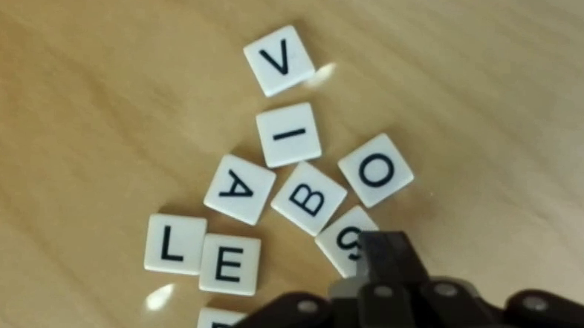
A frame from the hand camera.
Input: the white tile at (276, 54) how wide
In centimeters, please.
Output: Somewhere near 1.9 cm.
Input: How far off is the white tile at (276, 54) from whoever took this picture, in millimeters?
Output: 180 mm, roughly.
